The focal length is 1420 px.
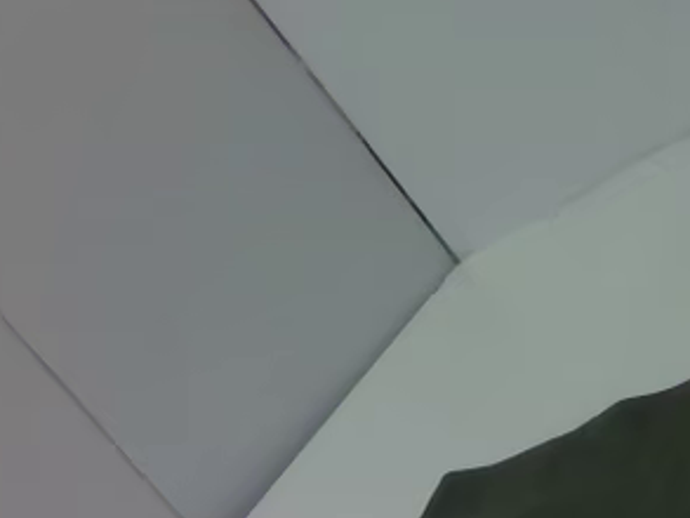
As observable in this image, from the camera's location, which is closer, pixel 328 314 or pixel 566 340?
pixel 566 340

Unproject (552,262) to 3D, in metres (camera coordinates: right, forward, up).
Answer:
(0.163, 1.113, -0.003)

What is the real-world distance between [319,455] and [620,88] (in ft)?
1.26

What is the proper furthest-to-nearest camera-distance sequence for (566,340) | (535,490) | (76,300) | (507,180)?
1. (507,180)
2. (76,300)
3. (566,340)
4. (535,490)

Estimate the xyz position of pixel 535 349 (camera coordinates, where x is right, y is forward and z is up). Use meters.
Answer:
(0.127, 0.944, -0.061)

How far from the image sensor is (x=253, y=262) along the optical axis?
1.21m

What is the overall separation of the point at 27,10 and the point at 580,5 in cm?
43.6

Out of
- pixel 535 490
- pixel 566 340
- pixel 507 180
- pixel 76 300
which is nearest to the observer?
pixel 535 490

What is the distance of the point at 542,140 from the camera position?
122.8 centimetres

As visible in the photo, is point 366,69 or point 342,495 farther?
point 366,69

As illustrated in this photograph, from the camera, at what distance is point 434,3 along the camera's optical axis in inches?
47.18

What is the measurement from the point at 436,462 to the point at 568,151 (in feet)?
1.38

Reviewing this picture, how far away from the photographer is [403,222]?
1327 millimetres

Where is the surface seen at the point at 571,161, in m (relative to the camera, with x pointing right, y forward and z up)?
(0.196, 1.226, 0.085)

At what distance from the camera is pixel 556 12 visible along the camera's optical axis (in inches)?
45.04

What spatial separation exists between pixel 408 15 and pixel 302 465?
39.3cm

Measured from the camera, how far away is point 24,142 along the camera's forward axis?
1111 millimetres

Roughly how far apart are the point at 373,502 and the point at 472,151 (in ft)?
1.48

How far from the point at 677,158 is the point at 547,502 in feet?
1.60

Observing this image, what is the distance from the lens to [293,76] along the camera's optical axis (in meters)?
1.30

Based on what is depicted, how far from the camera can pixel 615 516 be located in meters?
0.63

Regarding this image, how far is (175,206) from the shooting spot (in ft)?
3.86
